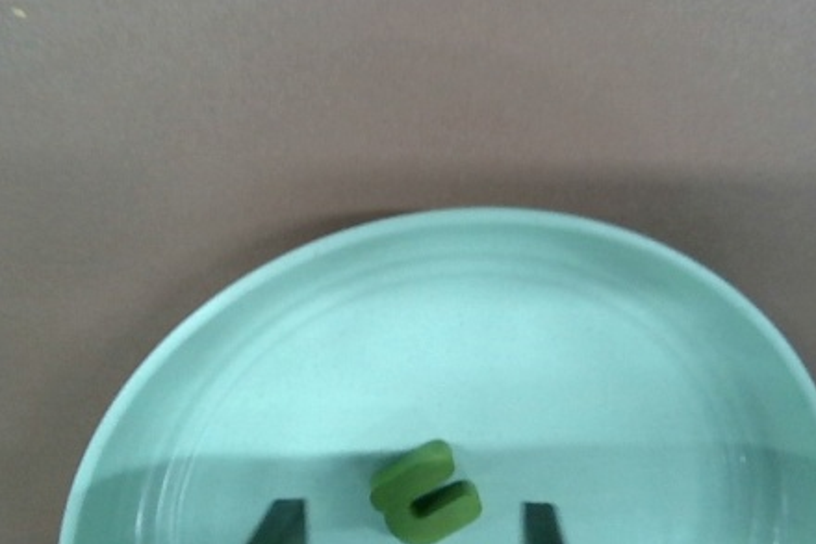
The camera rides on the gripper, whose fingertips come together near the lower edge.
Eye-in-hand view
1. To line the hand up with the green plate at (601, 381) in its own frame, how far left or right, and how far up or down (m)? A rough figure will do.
In gripper coordinates, pointing the fingers straight at the green plate at (601, 381) calls for a shift of 0.05 metres right and 0.03 metres up.
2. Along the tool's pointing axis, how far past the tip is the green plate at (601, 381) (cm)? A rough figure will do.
3 centimetres ahead.
